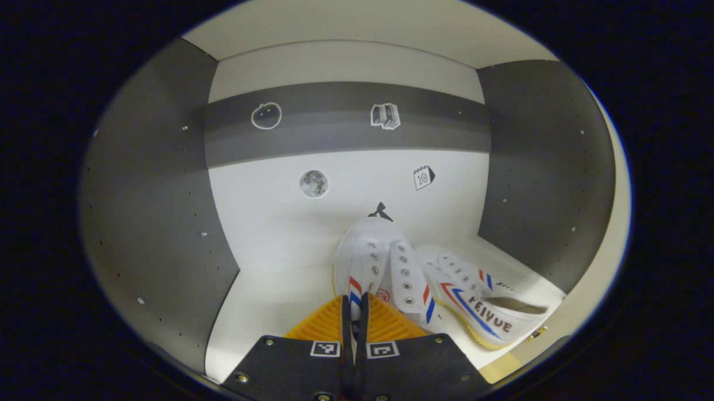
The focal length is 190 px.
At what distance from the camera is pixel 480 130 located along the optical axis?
0.270 m

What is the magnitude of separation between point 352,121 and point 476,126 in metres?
0.233

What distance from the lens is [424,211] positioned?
297mm

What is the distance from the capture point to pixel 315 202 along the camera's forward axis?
259 mm

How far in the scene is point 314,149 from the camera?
0.236m

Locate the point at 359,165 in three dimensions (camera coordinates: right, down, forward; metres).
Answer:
(0.003, -0.056, 0.254)

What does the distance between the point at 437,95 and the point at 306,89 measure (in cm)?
20.5

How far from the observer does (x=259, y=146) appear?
21.9cm

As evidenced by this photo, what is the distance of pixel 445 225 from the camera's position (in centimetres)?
31.6

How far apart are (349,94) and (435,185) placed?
209 millimetres

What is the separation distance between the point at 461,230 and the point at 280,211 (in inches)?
13.34

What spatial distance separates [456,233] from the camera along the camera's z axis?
0.330 meters

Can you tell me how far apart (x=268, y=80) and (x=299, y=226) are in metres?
0.254

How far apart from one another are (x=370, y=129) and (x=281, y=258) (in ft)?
0.872

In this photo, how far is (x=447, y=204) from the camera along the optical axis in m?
0.303

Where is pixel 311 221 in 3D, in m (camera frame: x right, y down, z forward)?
(-0.068, 0.034, 0.266)

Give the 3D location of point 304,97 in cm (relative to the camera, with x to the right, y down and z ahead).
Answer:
(-7.1, -16.0, 20.8)

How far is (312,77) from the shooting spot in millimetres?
200
